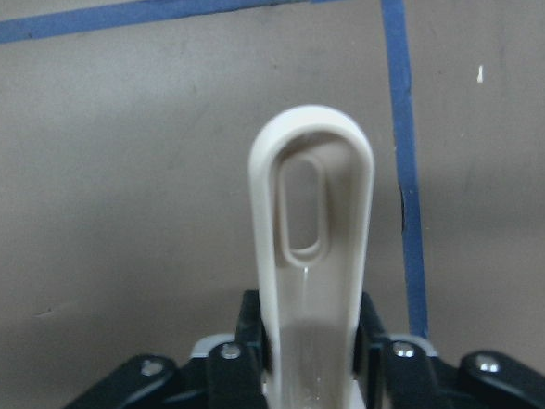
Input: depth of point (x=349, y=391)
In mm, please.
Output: About 157 millimetres.
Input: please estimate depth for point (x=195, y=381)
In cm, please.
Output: The camera is 10.6 centimetres from point (x=195, y=381).
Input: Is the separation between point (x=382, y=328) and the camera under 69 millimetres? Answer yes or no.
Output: No.
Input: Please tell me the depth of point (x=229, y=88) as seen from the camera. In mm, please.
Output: The camera is 208 millimetres from point (x=229, y=88).
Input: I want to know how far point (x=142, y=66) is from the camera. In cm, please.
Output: Looks like 20.6 centimetres.
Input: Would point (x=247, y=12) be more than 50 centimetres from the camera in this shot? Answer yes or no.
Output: No.
